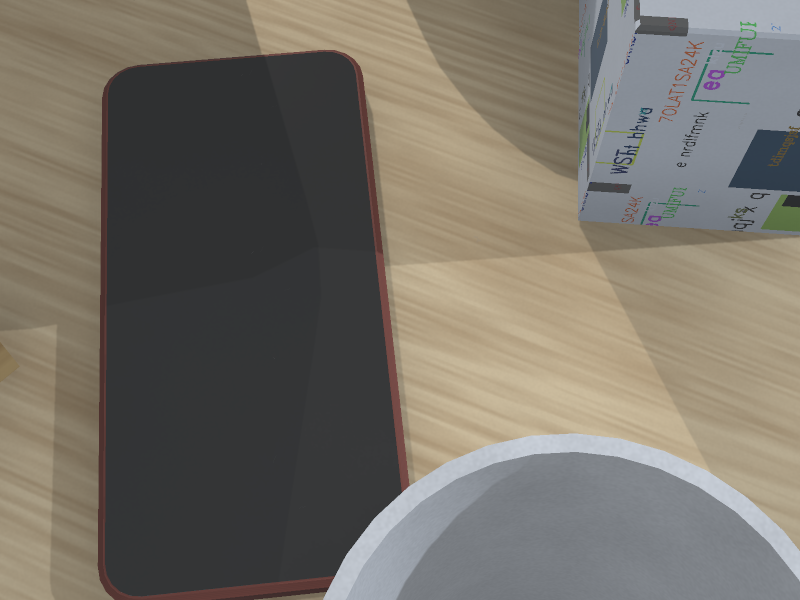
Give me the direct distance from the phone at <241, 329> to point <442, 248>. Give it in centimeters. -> around 5.7 centimetres
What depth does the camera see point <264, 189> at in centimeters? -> around 29.0 centimetres
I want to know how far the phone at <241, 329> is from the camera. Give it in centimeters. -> around 27.2 centimetres
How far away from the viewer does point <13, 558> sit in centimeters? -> around 25.6 centimetres
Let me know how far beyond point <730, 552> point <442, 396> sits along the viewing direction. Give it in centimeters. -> around 9.7 centimetres
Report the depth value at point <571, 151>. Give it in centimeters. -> around 30.5 centimetres
